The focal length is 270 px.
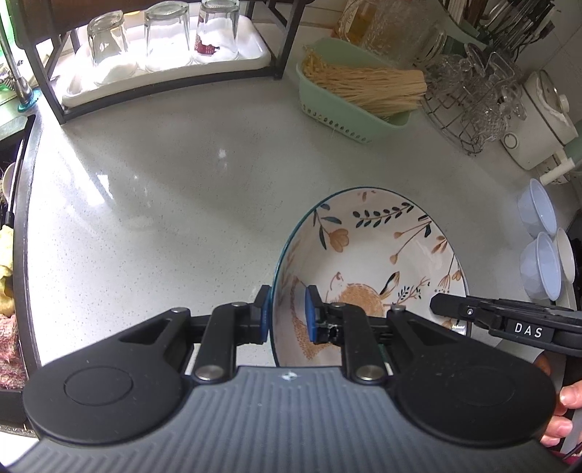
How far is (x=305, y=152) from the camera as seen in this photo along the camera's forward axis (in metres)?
0.287

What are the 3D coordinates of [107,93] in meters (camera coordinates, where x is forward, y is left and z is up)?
(0.235, 0.212, 0.157)

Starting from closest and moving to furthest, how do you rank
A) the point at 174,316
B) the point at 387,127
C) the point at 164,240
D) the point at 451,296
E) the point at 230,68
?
the point at 174,316 → the point at 451,296 → the point at 164,240 → the point at 387,127 → the point at 230,68

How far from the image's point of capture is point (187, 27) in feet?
0.807

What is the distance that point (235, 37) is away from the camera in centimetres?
28.0

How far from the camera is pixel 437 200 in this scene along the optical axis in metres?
0.318

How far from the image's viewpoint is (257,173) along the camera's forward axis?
264 millimetres

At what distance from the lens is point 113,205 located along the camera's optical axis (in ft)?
0.702

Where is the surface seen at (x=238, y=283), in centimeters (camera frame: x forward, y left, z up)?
(22.1, 4.3, -4.5)

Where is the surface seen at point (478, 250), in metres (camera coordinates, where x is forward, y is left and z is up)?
(0.312, -0.258, -0.028)

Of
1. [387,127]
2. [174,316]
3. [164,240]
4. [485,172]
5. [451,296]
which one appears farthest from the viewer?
[485,172]

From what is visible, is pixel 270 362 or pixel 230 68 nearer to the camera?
pixel 270 362

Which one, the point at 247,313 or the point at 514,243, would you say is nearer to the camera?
the point at 247,313

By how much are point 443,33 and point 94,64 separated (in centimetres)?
53.0

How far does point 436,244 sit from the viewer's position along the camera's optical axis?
0.684 feet

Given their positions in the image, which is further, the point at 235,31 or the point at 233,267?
the point at 235,31

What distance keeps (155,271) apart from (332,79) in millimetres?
260

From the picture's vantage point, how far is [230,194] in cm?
24.8

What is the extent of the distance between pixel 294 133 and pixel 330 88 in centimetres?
6.5

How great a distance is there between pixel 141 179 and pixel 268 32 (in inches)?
12.91

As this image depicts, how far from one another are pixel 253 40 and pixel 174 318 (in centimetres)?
37.7

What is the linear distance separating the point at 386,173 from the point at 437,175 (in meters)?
0.094

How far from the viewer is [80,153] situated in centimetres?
22.0
